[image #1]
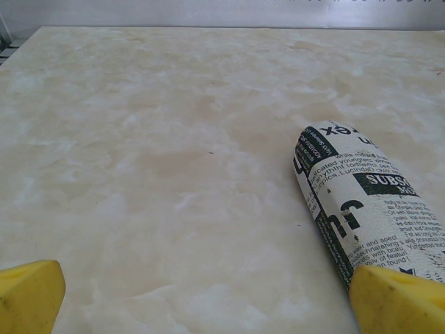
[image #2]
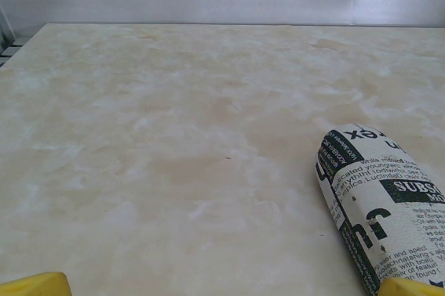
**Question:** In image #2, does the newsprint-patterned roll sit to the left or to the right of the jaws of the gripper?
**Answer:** Right

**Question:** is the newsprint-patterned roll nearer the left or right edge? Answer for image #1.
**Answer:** Right

